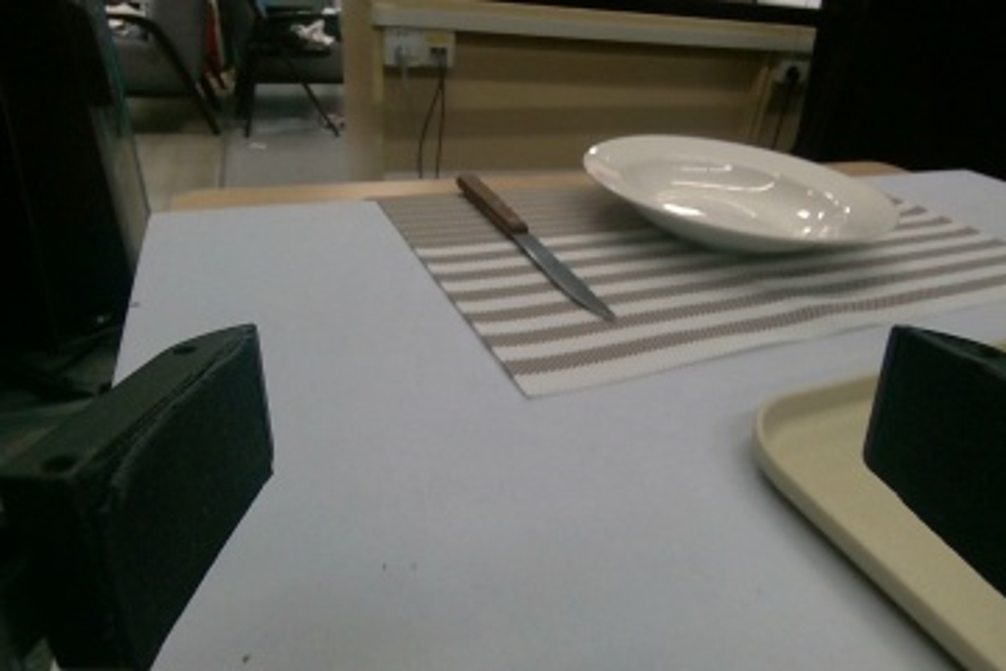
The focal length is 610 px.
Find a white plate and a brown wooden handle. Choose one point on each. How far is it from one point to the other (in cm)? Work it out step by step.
White plate: at (739, 197), depth ≈ 48.0 cm
Brown wooden handle: at (476, 191), depth ≈ 43.7 cm
Gap across the image ≈ 20.6 cm
Depth gap = 48.0 − 43.7 = 4.3 cm
Straight-line distance = √(gap across the image² + depth gap²) = √(20.6² + 4.3²) = 21.0 cm
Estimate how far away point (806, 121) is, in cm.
156.0
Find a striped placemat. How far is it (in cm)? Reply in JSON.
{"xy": [705, 303], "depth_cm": 34.0}
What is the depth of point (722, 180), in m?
0.49
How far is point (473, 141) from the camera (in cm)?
165.8
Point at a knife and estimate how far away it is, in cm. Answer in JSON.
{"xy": [509, 222], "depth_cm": 39.4}
